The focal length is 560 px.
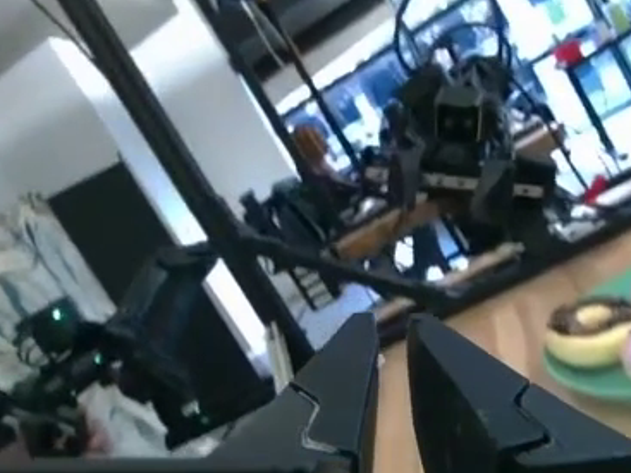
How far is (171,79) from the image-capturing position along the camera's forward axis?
3.69 metres

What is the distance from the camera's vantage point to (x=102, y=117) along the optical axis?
11.919 feet

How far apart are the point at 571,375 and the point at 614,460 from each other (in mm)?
448

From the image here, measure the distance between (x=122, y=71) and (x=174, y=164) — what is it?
0.13 m

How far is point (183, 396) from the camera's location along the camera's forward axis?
0.88 meters

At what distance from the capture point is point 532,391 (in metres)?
0.07

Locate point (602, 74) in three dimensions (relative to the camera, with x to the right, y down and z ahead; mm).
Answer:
(1895, -1066, 3608)

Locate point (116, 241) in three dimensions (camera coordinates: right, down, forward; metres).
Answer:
(-1.200, 0.034, 3.461)

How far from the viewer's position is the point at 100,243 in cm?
344.4

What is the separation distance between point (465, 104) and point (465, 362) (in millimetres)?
489

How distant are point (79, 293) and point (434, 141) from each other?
10.131 ft

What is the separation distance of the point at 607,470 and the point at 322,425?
32mm

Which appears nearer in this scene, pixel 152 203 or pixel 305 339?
pixel 305 339

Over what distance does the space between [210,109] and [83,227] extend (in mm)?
1078

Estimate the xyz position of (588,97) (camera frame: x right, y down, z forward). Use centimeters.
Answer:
(181.7, -92.4, 363.9)

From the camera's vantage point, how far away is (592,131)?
144.35 inches

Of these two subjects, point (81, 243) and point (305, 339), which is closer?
point (305, 339)

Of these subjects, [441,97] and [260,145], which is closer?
[441,97]

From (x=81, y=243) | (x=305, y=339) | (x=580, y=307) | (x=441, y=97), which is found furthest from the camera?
(x=81, y=243)

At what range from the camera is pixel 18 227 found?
3.11 metres

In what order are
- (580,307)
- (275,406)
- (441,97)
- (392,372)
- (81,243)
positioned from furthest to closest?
1. (81,243)
2. (392,372)
3. (441,97)
4. (580,307)
5. (275,406)

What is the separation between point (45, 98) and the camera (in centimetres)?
365.8

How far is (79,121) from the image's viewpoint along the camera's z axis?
364.3cm
